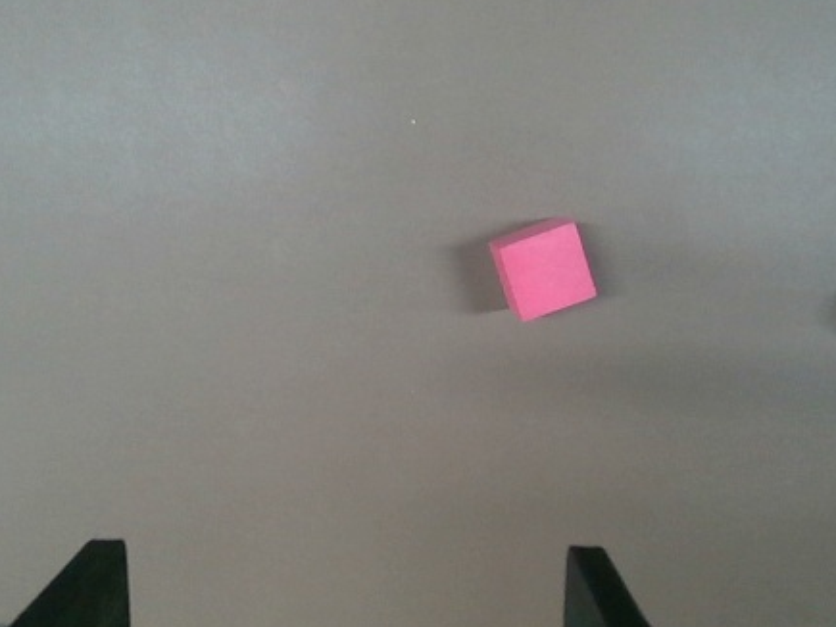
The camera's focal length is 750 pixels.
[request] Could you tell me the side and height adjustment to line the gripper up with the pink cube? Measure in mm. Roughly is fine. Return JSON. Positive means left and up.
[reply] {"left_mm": -117, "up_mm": 62}
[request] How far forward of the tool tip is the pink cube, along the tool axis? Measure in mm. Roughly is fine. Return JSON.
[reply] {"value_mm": 394}
